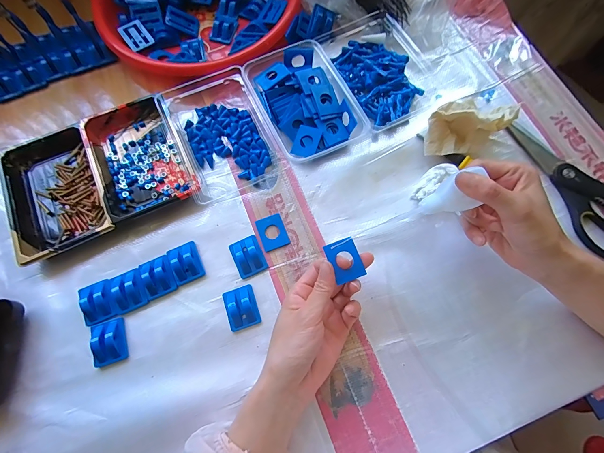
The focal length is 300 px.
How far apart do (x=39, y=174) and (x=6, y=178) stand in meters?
0.032

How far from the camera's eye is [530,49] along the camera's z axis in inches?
17.58

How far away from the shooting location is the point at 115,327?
0.327 meters

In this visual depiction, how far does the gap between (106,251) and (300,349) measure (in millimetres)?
267

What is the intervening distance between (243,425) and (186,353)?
0.351ft

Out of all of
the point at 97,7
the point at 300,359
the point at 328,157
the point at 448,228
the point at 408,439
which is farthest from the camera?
the point at 97,7

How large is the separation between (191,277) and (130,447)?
17.3 cm

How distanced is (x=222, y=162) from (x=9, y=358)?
12.42 inches

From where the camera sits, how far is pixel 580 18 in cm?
107.7

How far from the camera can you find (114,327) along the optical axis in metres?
0.327

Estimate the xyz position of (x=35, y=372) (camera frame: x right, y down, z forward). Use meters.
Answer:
(-0.284, 0.156, 0.319)

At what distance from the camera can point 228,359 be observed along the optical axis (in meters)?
0.321

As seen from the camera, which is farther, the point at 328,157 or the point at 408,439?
the point at 328,157

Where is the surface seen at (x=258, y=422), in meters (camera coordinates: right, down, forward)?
(-0.036, 0.165, 0.253)

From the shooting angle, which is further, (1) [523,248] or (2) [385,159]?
(2) [385,159]

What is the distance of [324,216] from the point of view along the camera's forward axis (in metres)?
0.370

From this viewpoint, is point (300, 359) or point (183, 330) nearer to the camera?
point (300, 359)

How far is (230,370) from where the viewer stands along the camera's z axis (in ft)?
1.044

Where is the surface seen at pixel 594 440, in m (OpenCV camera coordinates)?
(0.954, 0.699, 0.979)

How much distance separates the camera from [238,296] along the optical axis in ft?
1.109

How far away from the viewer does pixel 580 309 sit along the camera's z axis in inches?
11.69

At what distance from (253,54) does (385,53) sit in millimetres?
186

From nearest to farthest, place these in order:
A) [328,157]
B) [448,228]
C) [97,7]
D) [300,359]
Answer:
1. [300,359]
2. [448,228]
3. [328,157]
4. [97,7]
